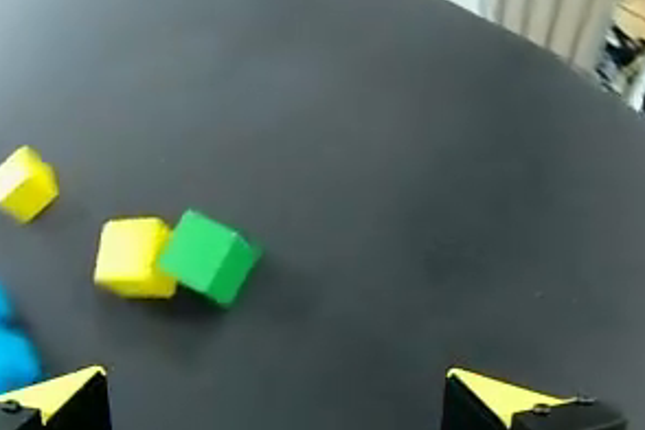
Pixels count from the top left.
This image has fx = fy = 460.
[request] I need the actual distance from the green cube at (205, 257) to the yellow cube at (25, 180), not the on-screen one.
[reply] I'd say 0.143 m.
[request] The green cube at (205, 257): how wide?
[reply] Close to 0.038 m.
[request] Along the viewing direction, how far away is the yellow cube at (25, 180)?
[reply] The yellow cube at (25, 180) sits about 0.259 m away.
